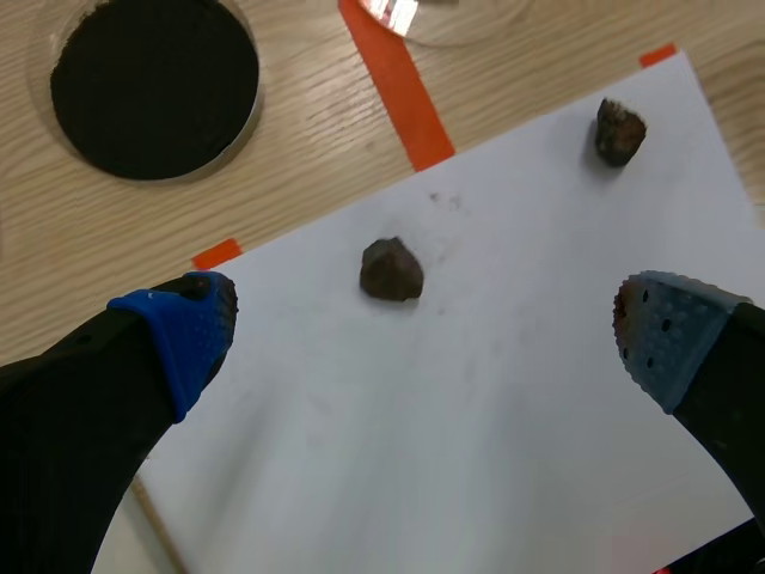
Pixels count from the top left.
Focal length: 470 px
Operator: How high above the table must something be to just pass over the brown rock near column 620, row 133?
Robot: roughly 20 millimeters
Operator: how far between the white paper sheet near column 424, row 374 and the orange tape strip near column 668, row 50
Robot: roughly 186 millimeters
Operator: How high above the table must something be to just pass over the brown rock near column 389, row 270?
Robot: roughly 21 millimeters
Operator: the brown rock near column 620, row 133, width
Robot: roughly 19 millimeters
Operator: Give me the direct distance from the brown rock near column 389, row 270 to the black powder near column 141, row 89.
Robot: roughly 125 millimeters
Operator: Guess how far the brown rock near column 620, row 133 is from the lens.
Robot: roughly 191 millimeters
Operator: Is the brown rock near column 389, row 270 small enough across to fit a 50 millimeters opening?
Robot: yes
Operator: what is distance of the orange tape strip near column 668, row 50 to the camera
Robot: roughly 214 millimeters
